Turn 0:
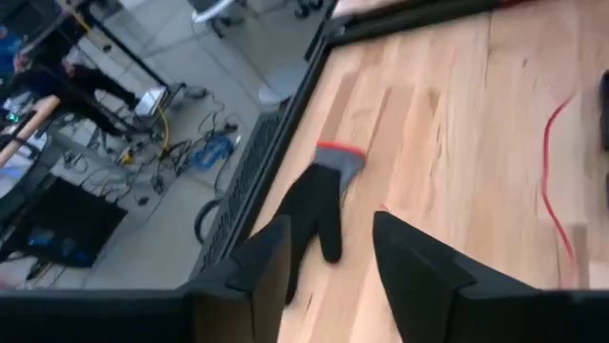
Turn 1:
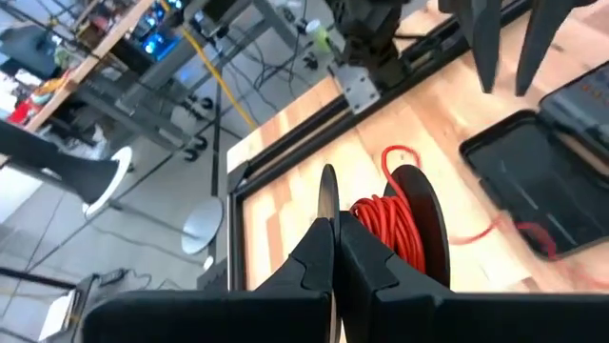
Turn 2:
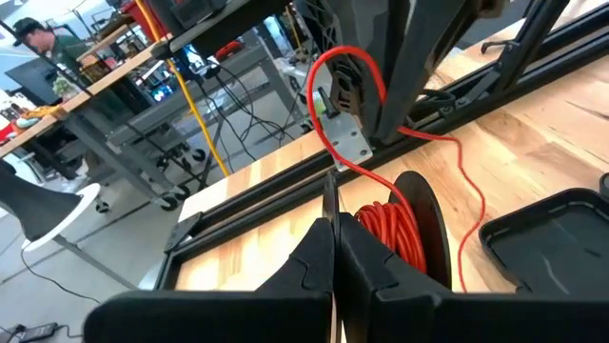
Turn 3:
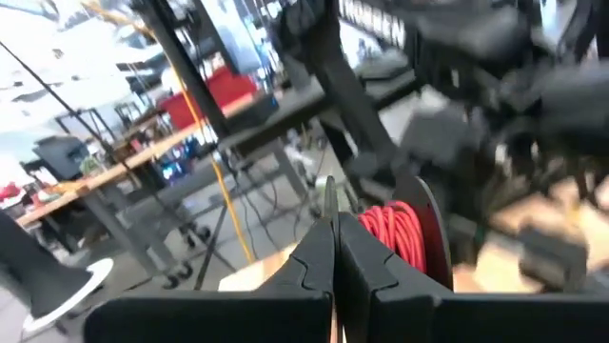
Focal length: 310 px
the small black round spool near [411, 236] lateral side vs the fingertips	Right.
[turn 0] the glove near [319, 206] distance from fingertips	269 millimetres.
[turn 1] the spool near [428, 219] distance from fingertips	33 millimetres.
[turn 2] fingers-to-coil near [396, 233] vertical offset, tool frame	Down 2 millimetres.
